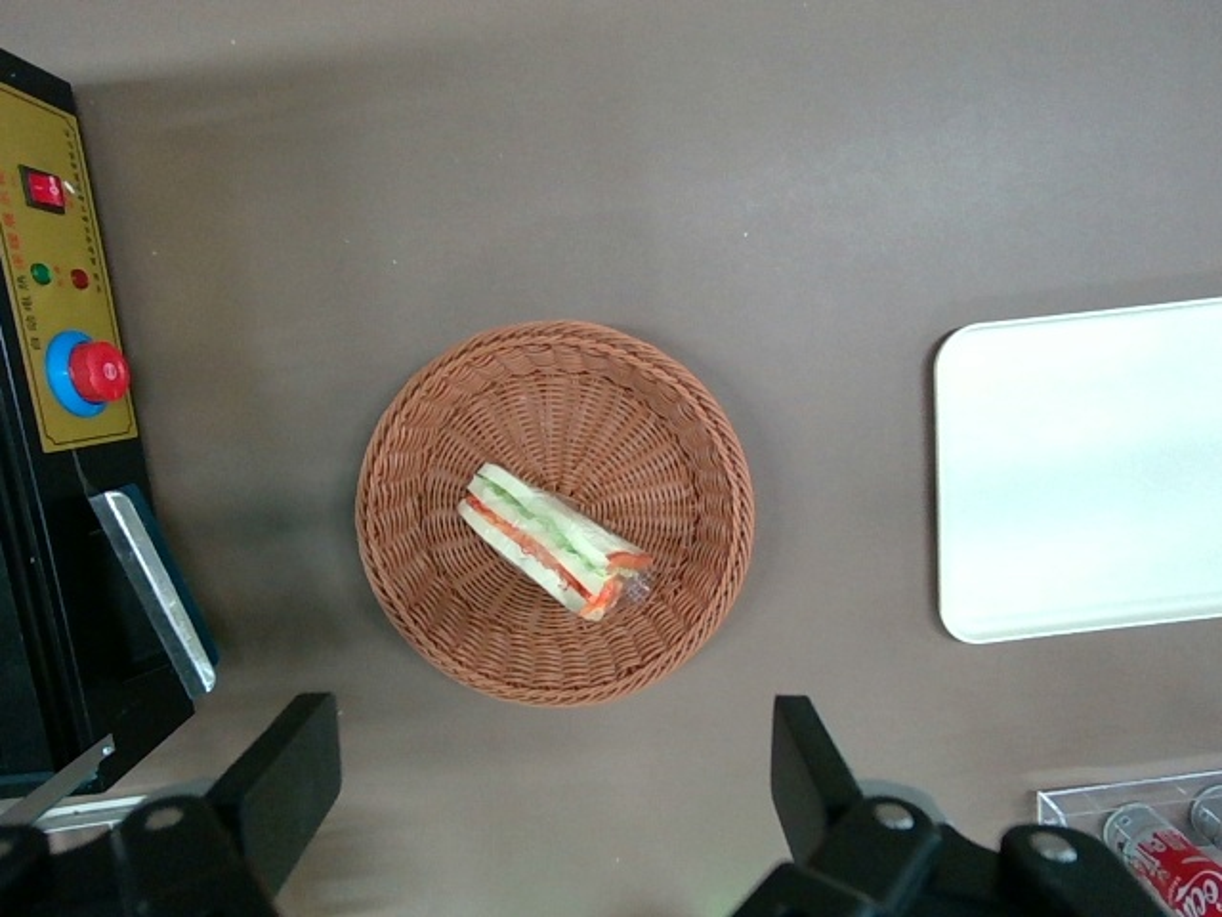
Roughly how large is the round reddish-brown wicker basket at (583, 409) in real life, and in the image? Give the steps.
Physical span ~ 28.9 cm
Edges: (358, 512), (753, 512)
Apparent span = 753 - 358 = 395 px
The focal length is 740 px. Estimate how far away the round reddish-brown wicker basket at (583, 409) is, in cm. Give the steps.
Distance from the camera = focal length * physical span / apparent span = 740 * 28.9 / 395 = 54.1 cm
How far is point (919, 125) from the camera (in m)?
0.548
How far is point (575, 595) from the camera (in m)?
0.484
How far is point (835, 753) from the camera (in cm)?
12.3
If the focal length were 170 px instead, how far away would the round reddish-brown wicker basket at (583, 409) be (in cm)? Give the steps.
Distance from the camera = focal length * physical span / apparent span = 170 * 28.9 / 395 = 12.4 cm
